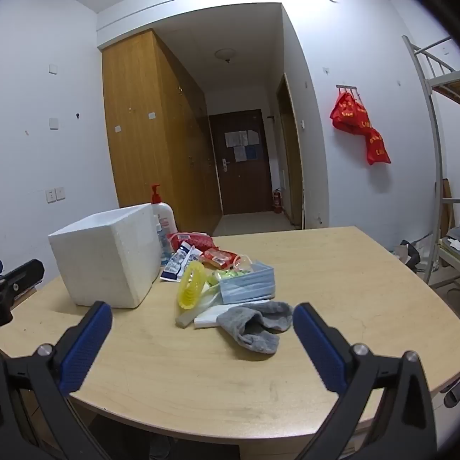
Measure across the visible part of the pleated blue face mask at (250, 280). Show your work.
Real size ≈ 9.0 cm
Opposite edges: (219, 285), (274, 278)
Apparent size = √((274 - 219)² + (285 - 278)²) = 55 px
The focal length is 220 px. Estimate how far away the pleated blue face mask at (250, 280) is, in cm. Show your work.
Distance from the camera = focal length × real size / apparent size = 220 × 9.0 / 55 = 36.0 cm
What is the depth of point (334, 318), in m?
0.256
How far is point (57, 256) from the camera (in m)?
0.358
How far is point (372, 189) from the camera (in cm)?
133.2
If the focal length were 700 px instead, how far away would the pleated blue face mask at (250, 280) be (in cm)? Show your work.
Distance from the camera = focal length × real size / apparent size = 700 × 9.0 / 55 = 114.5 cm
